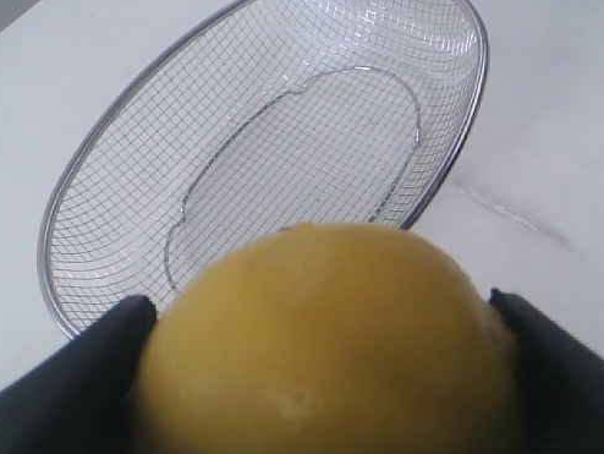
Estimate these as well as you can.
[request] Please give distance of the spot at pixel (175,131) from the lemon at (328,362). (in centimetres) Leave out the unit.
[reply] 36.5
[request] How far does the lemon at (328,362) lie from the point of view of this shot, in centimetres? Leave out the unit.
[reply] 8.0
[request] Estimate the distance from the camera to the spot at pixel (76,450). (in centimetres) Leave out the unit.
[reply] 8.3
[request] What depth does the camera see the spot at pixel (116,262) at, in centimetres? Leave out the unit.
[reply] 38.0
